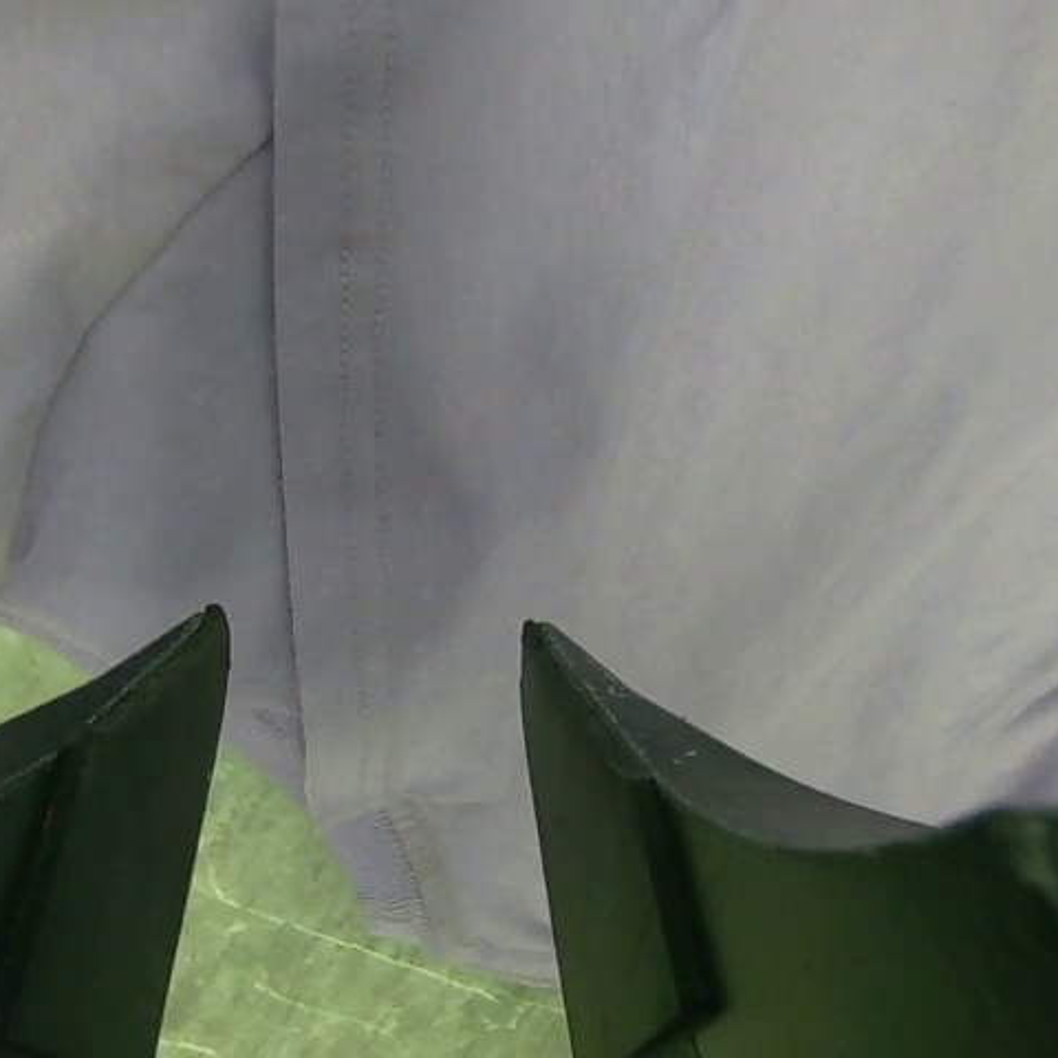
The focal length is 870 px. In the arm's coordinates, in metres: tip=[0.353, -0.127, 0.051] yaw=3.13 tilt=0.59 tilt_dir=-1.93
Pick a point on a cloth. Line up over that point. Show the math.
Cloth: pixel (397, 329)
Spot straight below the gripper: (341, 559)
Gap right in the image ≈ 0.011 m
Gap up in the image ≈ 0.048 m
Image right, in the arm's axes = (cos(yaw), sin(yaw)) = (cos(3.13), sin(3.13)) = (-1.000, 0.012)
Image up, in the arm's axes = (-sin(yaw), cos(yaw)) = (-0.012, -1.000)
Move = gap right * image right + gap up * image up = 0.011 * (-1.000, 0.012) + 0.048 * (-0.012, -1.000) = (-0.012, -0.048) m
Goal = tip + move = (0.353, -0.127) + (-0.012, -0.048) = (0.341, -0.175) m
Distance to move = sqrt((-0.012)^2 + (-0.048)^2) = 0.049 m
Lined up already (within 0.02 m)? 0.049 >= 0.02, so no
